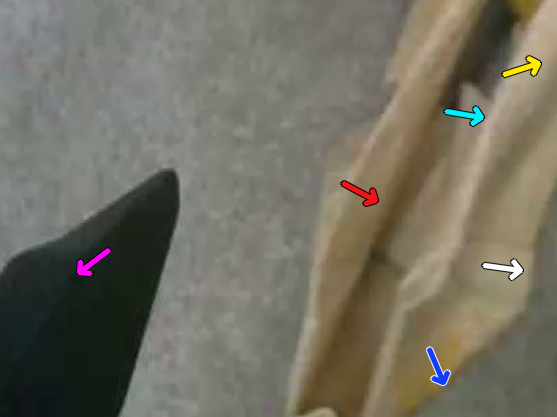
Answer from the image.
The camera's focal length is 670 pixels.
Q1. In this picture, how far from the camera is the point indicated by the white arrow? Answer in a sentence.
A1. The z-distance from the camera to the point indicated by the white arrow is 221 mm.

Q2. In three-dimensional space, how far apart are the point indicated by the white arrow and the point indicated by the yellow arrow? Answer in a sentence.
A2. The real-world distance between the point indicated by the white arrow and the point indicated by the yellow arrow is approximately 54 mm.

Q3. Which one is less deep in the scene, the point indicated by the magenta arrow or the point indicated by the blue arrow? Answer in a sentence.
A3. In this photo, of the point indicated by the magenta arrow and the point indicated by the blue arrow, the one closer to the camera is the point indicated by the magenta arrow.

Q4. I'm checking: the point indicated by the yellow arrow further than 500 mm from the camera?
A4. Nope.

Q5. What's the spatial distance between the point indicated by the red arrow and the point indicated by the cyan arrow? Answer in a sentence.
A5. A string stretched from the point indicated by the red arrow to the point indicated by the cyan arrow would measure 44 mm.

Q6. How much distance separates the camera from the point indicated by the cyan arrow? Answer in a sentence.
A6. The camera is separated from the point indicated by the cyan arrow by 223 mm.

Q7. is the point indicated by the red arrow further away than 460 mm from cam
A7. Nope.

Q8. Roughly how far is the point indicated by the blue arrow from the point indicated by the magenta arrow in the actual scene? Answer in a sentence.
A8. The point indicated by the magenta arrow lies at a distance from the point indicated by the blue arrow of about 152 mm.

